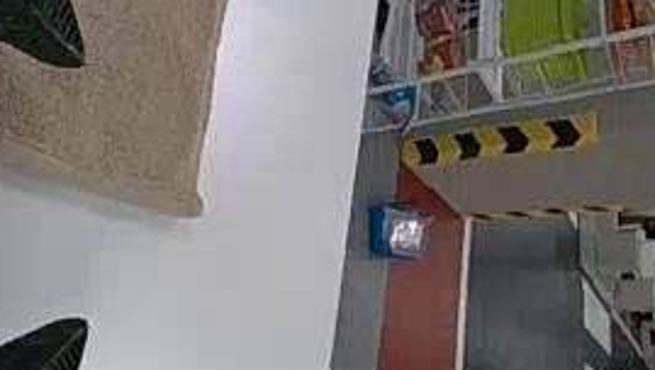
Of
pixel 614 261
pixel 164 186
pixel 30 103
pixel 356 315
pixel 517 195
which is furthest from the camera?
pixel 614 261

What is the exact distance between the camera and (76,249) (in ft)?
0.882

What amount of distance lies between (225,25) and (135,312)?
21.1 cm

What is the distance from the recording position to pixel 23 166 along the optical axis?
9.81 inches

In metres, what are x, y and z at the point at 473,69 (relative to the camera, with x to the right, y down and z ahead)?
(0.422, -0.337, 1.574)

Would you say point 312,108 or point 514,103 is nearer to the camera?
point 312,108

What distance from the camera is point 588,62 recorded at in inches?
68.32

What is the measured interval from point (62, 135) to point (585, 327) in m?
6.634

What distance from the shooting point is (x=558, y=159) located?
7.573ft

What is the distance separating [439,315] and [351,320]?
861mm

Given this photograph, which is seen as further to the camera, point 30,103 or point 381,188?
point 381,188

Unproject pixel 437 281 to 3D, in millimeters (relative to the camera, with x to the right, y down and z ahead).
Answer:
(546, 486, 2702)

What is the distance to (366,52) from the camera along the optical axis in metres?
0.558

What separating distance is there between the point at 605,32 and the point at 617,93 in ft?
2.408

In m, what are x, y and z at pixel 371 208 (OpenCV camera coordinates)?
(0.174, 0.095, 2.180)

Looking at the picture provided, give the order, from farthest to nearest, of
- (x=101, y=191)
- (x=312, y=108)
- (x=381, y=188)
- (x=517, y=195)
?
(x=517, y=195) → (x=381, y=188) → (x=312, y=108) → (x=101, y=191)

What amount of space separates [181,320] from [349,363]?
5.721ft

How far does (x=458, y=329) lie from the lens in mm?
2893

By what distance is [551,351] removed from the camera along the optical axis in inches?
181.58

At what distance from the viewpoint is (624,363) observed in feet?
27.252

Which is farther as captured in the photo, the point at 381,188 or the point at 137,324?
the point at 381,188

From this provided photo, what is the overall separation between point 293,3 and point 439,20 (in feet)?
4.590

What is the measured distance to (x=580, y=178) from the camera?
2.439 m
